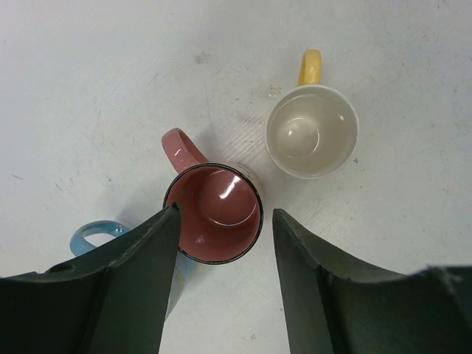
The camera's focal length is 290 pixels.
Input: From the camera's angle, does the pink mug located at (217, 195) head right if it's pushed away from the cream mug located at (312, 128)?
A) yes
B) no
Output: B) no
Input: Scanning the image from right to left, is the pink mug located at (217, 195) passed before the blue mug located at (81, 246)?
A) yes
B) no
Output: A) yes
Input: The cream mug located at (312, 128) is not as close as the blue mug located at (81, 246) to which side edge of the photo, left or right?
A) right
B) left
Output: B) left
